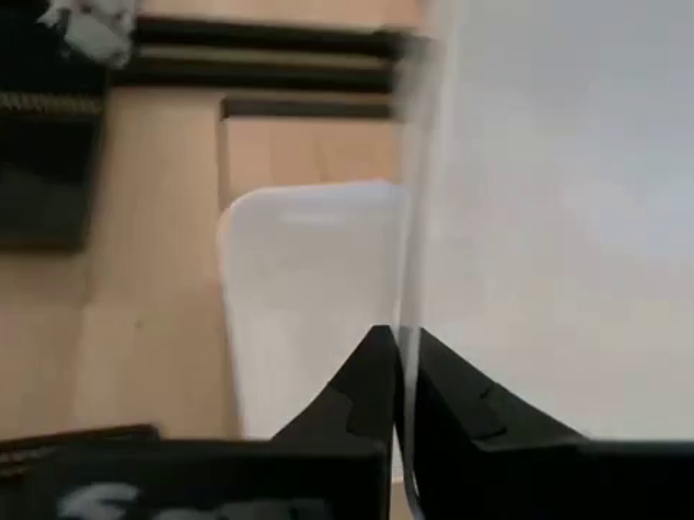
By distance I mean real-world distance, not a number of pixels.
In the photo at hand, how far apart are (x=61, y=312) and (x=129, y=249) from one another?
63 mm

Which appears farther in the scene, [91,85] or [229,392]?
[91,85]

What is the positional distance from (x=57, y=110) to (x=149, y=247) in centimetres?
15.3

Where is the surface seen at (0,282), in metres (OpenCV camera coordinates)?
(-0.239, 0.016, 0.319)

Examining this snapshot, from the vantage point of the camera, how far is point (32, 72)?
1.214ft

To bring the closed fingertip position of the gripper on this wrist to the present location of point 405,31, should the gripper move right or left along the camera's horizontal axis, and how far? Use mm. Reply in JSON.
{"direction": "right", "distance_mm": 54}

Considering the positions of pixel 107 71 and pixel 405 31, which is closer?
pixel 107 71

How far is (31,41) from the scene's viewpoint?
0.356 m

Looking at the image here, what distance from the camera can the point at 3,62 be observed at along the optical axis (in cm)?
35.9

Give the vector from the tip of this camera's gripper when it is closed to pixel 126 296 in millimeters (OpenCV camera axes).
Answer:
(-170, 8, 227)

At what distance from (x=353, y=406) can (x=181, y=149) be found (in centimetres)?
37.7

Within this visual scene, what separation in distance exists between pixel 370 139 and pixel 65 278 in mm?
289

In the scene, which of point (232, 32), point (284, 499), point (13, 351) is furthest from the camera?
point (232, 32)

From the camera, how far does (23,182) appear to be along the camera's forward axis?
0.354 metres

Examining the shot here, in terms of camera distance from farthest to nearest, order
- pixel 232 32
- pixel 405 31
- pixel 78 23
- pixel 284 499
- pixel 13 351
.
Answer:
pixel 405 31, pixel 232 32, pixel 78 23, pixel 13 351, pixel 284 499

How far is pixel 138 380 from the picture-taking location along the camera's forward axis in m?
0.315

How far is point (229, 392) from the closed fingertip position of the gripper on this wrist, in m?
0.246

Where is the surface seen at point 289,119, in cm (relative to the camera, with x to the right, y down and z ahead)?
(-5.4, -13.4, 44.4)

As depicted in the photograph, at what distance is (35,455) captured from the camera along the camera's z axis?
256mm

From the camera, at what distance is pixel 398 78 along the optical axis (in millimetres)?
497

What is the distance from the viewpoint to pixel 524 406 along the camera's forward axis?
6.6cm

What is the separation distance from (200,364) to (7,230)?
0.154 metres

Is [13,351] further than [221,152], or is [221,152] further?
[221,152]

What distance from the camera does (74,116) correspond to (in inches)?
15.35

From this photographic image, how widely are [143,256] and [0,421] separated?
0.445 ft

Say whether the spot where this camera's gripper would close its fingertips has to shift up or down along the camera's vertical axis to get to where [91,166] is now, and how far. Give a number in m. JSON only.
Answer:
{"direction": "up", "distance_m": 0.092}

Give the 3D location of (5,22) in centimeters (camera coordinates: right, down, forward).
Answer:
(-25.4, -17.7, 34.5)
